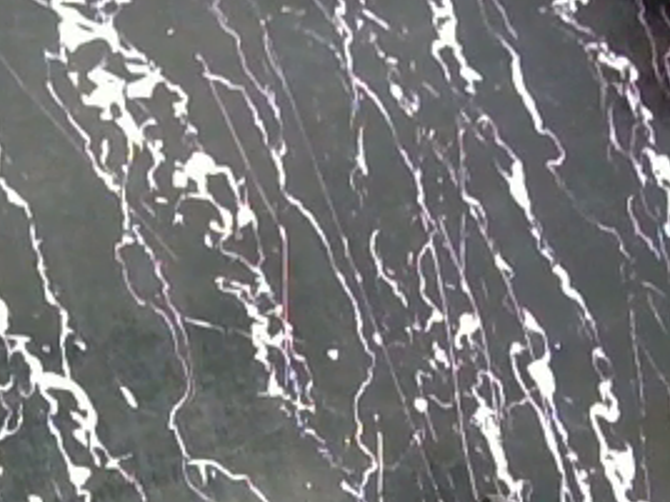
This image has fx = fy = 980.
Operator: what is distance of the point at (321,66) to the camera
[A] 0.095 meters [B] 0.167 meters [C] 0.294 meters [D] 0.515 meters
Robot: [D]
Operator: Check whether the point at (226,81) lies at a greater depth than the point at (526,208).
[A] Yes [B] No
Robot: [B]
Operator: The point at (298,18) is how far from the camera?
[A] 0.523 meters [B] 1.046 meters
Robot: [A]
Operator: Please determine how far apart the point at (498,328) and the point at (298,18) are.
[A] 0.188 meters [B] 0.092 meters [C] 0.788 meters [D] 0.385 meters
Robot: [A]
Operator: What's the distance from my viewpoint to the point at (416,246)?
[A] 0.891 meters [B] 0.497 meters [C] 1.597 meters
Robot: [B]
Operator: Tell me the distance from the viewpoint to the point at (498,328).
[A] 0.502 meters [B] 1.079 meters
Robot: [A]
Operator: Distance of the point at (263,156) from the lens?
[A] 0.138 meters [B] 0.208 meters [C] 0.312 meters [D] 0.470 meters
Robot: [D]
